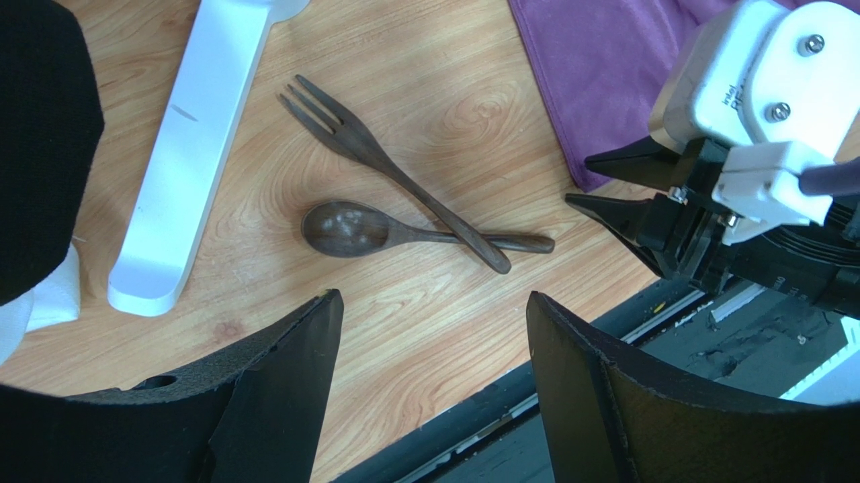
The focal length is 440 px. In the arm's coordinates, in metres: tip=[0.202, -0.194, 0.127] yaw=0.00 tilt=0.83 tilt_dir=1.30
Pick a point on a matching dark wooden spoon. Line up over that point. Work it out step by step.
Matching dark wooden spoon: at (347, 230)
Where the gripper would land: (379, 260)
Gap right in the image ≈ -0.020 m
Gap up in the image ≈ 0.020 m
Image right, in the arm's axes = (cos(yaw), sin(yaw)) = (cos(0.00), sin(0.00)) = (1.000, 0.000)
Image up, in the arm's axes = (-sin(yaw), cos(yaw)) = (0.000, 1.000)
Move = gap right · image right + gap up · image up = -0.020 · (1.000, 0.000) + 0.020 · (0.000, 1.000) = (-0.020, 0.020) m
Target = tip + move = (0.202, -0.194) + (-0.020, 0.020) = (0.182, -0.174) m
Distance to move = √((-0.020)² + 0.020²) = 0.028 m
Lined up to begin with (within 0.02 m)? 0.028 ≥ 0.02, so no
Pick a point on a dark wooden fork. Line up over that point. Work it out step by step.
Dark wooden fork: at (347, 138)
Where the gripper would land: (379, 260)
Gap right in the image ≈ -0.019 m
Gap up in the image ≈ 0.071 m
Image right, in the arm's axes = (cos(yaw), sin(yaw)) = (cos(0.00), sin(0.00)) = (1.000, 0.000)
Image up, in the arm's axes = (-sin(yaw), cos(yaw)) = (0.000, 1.000)
Move = gap right · image right + gap up · image up = -0.019 · (1.000, 0.000) + 0.071 · (0.000, 1.000) = (-0.019, 0.071) m
Target = tip + move = (0.202, -0.194) + (-0.019, 0.071) = (0.183, -0.123) m
Distance to move = √((-0.019)² + 0.071²) = 0.073 m
Lined up to begin with (within 0.02 m)? 0.073 ≥ 0.02, so no
